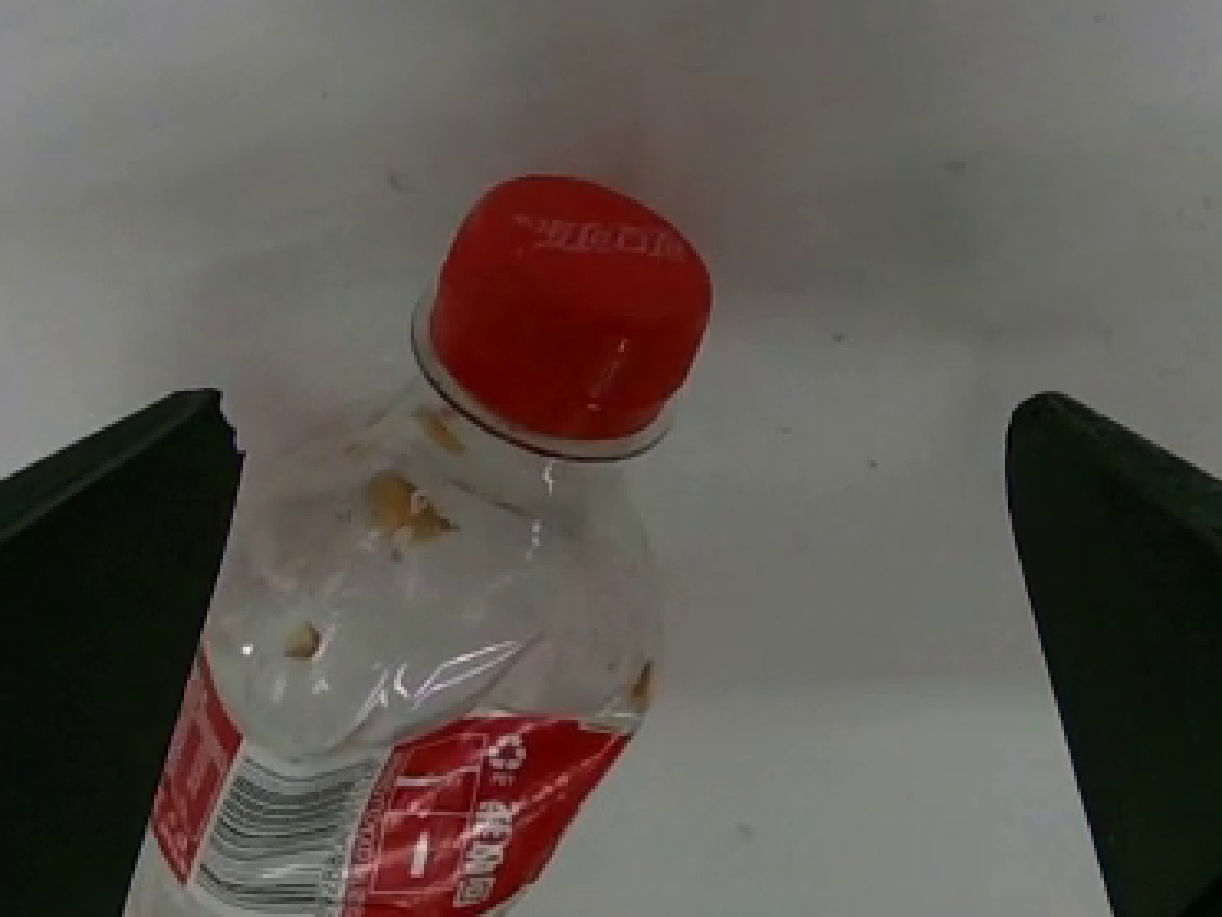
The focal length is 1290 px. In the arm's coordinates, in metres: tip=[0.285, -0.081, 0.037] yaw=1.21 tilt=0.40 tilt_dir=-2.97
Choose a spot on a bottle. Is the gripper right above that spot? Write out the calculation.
Bottle: at (431, 691)
Where the gripper would land: (616, 418)
Offset right in the picture: about -0.020 m
Offset up in the picture: about -0.031 m
Picture right, in the arm's axes = (cos(yaw), sin(yaw)) = (cos(1.21), sin(1.21)) = (0.353, 0.936)
Picture up, in the arm's axes = (-sin(yaw), cos(yaw)) = (-0.936, 0.353)
Move = offset right * picture right + offset up * picture up = -0.020 * (0.353, 0.936) + (-0.031) * (-0.936, 0.353) = (0.022, -0.030) m
New position = tip + move = (0.285, -0.081) + (0.022, -0.030) = (0.307, -0.111) m
Length of the move = sqrt(0.022^2 + (-0.030)^2) = 0.037 m
Lined up (within 0.02 m)? 0.037 >= 0.02, so no
